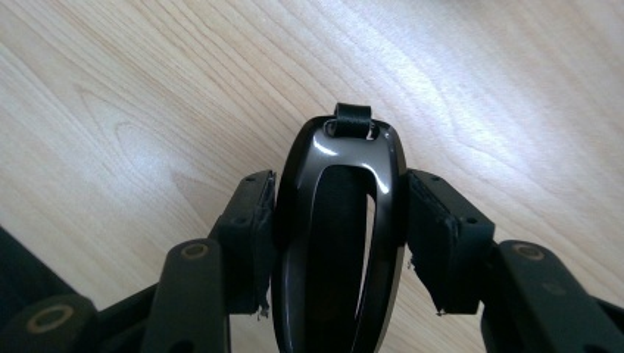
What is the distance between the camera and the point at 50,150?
18.7 cm

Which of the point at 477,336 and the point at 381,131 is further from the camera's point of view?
the point at 477,336

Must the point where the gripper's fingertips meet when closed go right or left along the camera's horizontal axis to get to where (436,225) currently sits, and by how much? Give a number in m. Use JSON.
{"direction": "right", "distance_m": 0.022}

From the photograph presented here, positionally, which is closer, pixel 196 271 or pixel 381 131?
pixel 196 271

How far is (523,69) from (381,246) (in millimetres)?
137

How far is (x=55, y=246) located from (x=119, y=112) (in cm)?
9.4

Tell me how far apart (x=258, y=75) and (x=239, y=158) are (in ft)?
0.152

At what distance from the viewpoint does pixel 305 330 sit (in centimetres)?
9.6

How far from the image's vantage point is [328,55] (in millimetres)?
169

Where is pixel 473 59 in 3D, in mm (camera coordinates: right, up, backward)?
(84, 61, -165)

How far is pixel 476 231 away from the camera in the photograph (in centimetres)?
7.0

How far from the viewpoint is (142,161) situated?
184 millimetres

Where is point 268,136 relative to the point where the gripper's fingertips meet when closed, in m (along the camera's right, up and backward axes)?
(-0.033, 0.029, -0.065)

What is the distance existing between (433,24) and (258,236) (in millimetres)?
148

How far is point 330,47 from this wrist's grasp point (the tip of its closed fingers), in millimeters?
94

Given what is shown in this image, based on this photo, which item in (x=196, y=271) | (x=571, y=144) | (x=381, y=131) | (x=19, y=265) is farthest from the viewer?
(x=19, y=265)

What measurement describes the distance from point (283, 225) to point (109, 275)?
161 millimetres

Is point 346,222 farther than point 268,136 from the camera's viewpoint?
No

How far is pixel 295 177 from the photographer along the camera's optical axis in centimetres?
9.2

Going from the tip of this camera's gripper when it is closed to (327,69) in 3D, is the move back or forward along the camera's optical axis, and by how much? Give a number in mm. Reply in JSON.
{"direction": "forward", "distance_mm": 58}

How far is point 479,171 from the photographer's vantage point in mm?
173

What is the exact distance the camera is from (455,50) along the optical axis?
6.50 inches

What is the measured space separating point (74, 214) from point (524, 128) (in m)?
0.261

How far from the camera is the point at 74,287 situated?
0.651 ft

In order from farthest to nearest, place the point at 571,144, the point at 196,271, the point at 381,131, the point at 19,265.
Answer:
the point at 19,265
the point at 571,144
the point at 381,131
the point at 196,271

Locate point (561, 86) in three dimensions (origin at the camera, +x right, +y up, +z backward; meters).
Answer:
(0.129, 0.047, -0.164)

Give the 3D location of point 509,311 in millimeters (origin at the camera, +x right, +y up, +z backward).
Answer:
(37, -25, -59)
